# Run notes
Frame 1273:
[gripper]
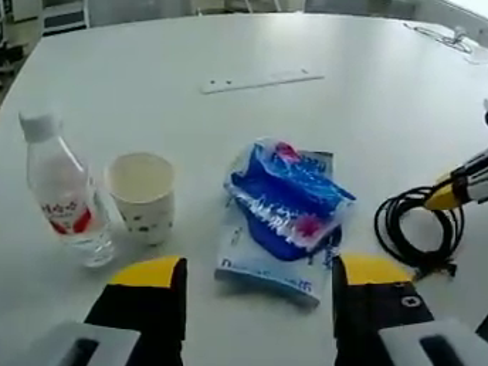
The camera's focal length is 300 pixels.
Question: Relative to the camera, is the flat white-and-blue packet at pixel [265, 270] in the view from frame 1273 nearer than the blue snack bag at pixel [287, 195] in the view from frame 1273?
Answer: Yes.

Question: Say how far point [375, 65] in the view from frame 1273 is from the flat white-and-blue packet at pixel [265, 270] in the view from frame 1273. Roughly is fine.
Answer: 73 cm.

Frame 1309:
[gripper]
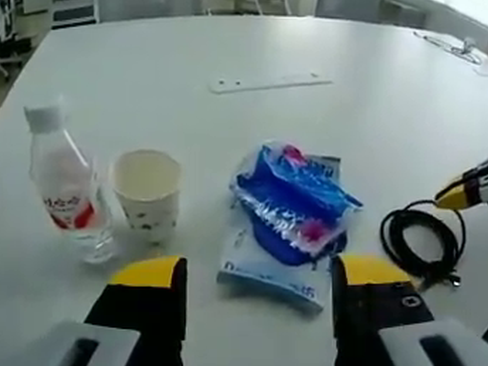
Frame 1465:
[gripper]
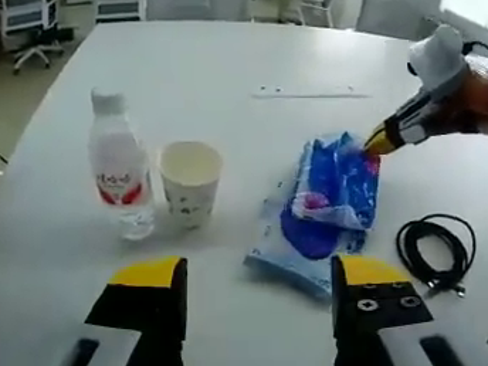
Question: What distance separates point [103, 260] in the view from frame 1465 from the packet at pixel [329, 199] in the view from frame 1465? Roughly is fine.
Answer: 27 cm.

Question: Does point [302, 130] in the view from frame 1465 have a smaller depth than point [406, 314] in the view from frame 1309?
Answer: No.

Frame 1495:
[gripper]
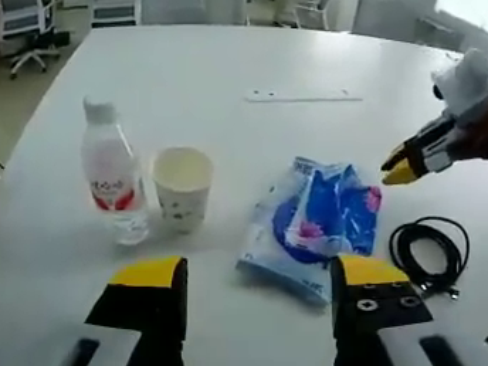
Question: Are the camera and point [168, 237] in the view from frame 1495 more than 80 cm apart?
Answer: No.

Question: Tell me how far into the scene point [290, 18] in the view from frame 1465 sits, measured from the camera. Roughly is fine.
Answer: 328 cm.

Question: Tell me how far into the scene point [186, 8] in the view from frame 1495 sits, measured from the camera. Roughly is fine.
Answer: 105 cm.

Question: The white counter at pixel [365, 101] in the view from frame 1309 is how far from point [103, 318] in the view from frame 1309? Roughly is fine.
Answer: 65 cm.

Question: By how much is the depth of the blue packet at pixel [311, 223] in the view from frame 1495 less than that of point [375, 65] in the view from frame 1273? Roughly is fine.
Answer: 41 cm.

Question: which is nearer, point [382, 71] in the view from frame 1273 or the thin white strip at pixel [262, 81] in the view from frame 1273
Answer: The thin white strip at pixel [262, 81] in the view from frame 1273.

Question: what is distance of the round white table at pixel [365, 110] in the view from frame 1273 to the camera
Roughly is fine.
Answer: 56 cm.

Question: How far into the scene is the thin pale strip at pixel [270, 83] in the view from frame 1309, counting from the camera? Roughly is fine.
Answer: 62 cm.

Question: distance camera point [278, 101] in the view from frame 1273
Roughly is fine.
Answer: 56 cm.

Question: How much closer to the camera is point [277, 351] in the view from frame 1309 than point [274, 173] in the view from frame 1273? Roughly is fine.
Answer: 11 cm.

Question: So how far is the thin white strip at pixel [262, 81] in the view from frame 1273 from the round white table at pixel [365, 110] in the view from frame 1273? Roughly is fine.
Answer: 23 cm.

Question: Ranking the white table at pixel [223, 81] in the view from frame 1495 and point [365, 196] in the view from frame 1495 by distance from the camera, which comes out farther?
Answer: The white table at pixel [223, 81] in the view from frame 1495.

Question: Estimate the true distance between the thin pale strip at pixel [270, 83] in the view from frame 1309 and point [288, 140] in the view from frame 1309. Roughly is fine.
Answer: 21 cm.

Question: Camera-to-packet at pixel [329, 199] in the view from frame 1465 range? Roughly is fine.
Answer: 35 cm.

